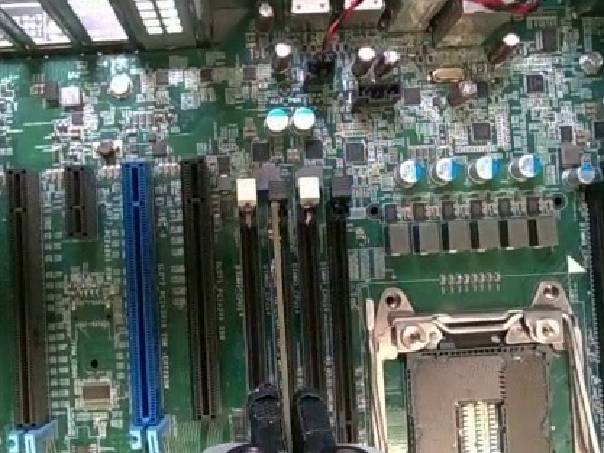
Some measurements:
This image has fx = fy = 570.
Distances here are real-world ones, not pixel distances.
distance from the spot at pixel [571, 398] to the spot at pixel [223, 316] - 0.13m
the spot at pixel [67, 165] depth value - 0.20m
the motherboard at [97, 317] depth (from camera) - 0.20m
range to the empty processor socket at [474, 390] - 0.20m
